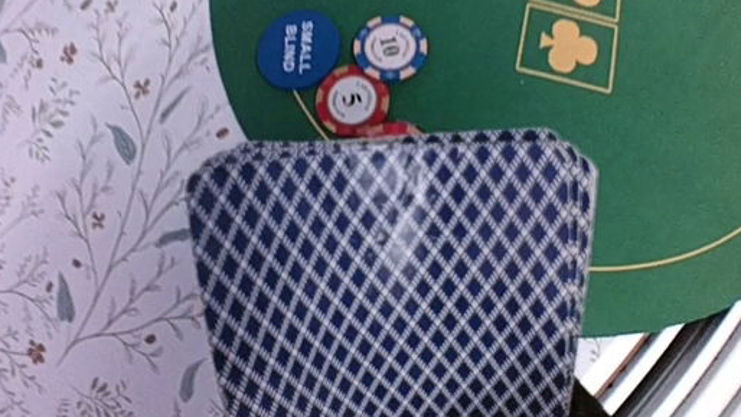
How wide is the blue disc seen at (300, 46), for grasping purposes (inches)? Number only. 1.9
